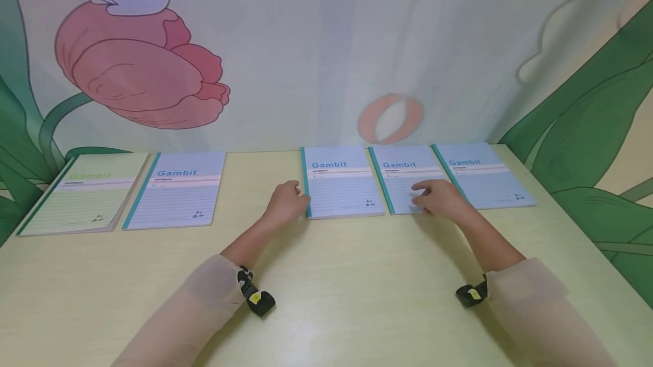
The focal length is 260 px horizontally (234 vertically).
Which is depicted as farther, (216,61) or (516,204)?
(516,204)

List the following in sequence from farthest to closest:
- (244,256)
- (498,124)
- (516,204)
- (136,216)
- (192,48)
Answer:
1. (498,124)
2. (516,204)
3. (136,216)
4. (192,48)
5. (244,256)

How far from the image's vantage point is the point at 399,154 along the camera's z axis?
61.4cm

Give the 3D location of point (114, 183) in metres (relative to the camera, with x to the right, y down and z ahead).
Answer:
(-0.408, -0.001, 0.507)

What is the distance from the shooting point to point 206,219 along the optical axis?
467 mm

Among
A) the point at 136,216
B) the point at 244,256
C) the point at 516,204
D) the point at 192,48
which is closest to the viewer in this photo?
the point at 244,256

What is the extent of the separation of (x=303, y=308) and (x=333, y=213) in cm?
17.8

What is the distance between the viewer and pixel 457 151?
63.7 cm

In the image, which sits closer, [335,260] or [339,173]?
[335,260]

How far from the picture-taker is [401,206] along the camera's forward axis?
0.51 metres

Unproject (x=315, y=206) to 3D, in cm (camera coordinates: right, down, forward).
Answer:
(-1.9, 4.5, 48.4)

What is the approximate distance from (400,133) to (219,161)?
1.348ft

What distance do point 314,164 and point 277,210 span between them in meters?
0.21

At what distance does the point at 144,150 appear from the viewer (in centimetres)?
57.5

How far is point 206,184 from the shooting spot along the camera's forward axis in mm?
521

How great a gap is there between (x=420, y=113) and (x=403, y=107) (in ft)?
0.15

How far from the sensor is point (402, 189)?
1.765 feet

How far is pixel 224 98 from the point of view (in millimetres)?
481

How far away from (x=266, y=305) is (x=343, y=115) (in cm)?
43.7

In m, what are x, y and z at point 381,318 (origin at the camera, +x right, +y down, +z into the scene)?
(0.076, 0.207, 0.367)

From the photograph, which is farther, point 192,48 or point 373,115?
point 373,115

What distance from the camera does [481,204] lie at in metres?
0.51

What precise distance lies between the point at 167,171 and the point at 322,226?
1.139 feet
